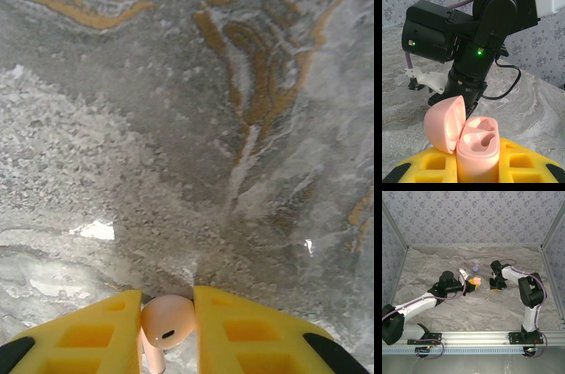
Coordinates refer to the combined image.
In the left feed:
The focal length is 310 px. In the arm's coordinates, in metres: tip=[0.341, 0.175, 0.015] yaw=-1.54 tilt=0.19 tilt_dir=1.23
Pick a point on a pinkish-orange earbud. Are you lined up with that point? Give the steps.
Pinkish-orange earbud: at (169, 318)
Going straight down, the gripper lands at: (168, 302)
Error right in the picture ≈ 0.002 m
Error up in the picture ≈ -0.001 m
Picture right, in the arm's axes = (cos(yaw), sin(yaw)) = (cos(-1.54), sin(-1.54)) = (0.031, -1.000)
Picture up, in the arm's axes = (-sin(yaw), cos(yaw)) = (1.000, 0.031)
Move = error right × picture right + error up × picture up = 0.002 × (0.031, -1.000) + (-0.001) × (1.000, 0.031) = (-0.001, -0.002) m
Goal = tip + move = (0.341, 0.175) + (-0.001, -0.002) = (0.340, 0.173) m
Distance to move = √((-0.001)² + (-0.002)²) = 0.002 m
Lined up (within 0.02 m)? 0.002 < 0.02, so yes
